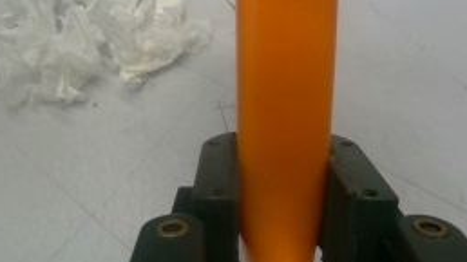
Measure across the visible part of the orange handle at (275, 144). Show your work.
Actual size ≈ 2.0 cm
Opposite edges: (239, 144), (328, 144)
Apparent size = 328 − 239 = 89 px
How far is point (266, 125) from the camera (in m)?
0.087
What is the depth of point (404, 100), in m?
0.183
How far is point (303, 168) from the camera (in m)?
0.089
